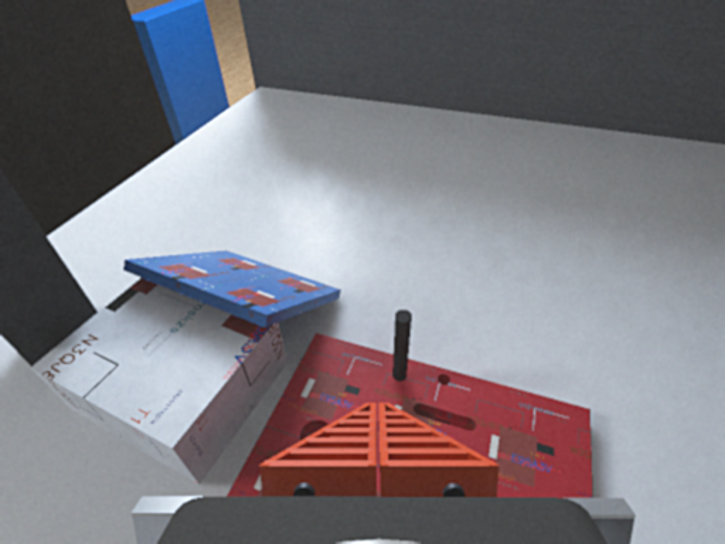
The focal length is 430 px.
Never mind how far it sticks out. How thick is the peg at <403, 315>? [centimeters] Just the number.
1.1
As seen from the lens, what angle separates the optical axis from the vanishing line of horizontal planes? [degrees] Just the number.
44
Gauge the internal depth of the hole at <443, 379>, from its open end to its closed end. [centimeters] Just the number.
0.5
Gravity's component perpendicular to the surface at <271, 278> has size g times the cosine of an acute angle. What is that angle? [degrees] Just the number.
34
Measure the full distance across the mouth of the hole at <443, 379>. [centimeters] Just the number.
0.9
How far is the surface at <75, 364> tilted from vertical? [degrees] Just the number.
90
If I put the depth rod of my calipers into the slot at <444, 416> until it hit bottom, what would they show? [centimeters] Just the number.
0.9
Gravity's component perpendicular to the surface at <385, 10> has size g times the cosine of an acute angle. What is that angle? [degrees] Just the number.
90
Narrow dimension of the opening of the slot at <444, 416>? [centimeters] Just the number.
0.9
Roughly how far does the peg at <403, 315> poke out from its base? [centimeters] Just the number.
6.6
